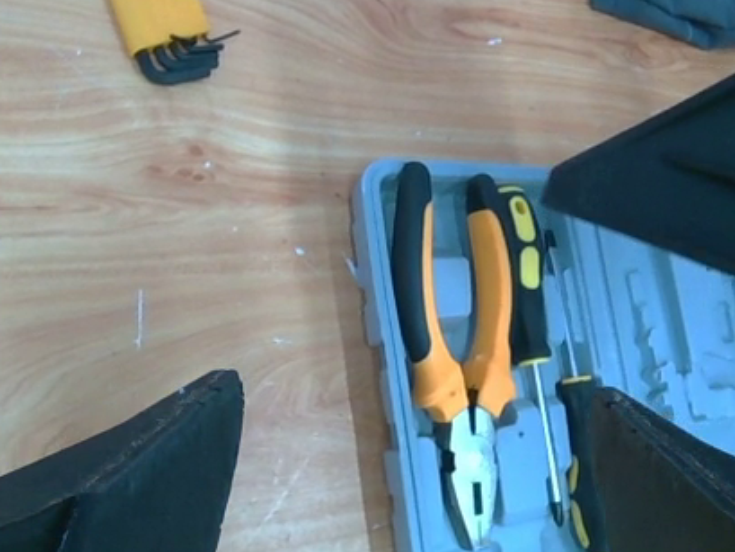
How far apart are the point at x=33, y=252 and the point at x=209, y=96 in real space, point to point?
I get 96 mm.

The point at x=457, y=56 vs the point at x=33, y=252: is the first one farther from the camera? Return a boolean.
true

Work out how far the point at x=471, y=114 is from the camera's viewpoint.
361 mm or so.

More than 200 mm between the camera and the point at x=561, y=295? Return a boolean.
true

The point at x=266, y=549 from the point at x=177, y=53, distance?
Just about 201 mm.

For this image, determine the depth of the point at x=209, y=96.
Somewhere near 302 mm.

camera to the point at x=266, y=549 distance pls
Maybe 267 mm.

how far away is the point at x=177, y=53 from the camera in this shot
295 mm from the camera.

